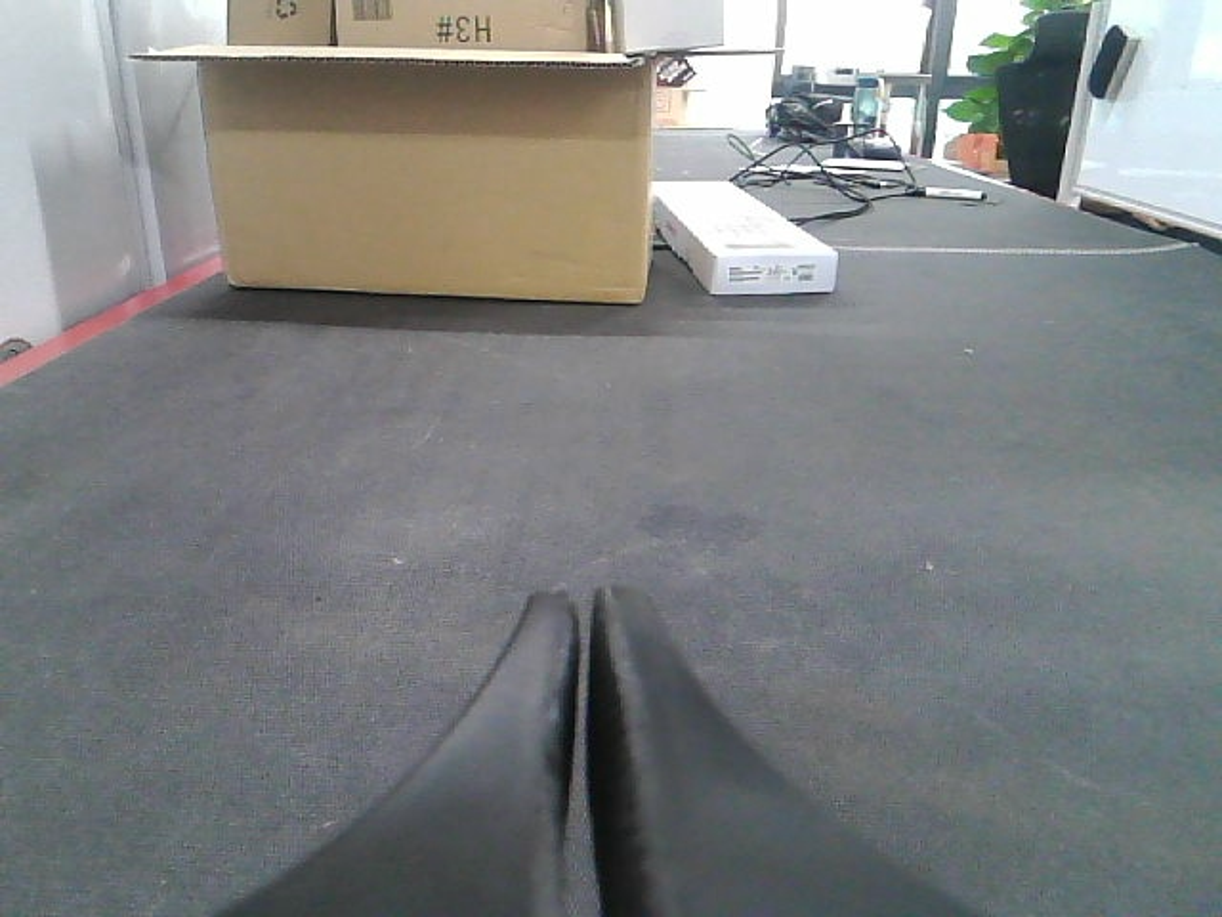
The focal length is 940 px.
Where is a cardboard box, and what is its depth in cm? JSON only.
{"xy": [379, 170], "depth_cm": 96.3}
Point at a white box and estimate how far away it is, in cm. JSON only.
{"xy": [736, 243], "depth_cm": 107.3}
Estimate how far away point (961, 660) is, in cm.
41.8
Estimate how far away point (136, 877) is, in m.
0.307
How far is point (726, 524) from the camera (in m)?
0.535
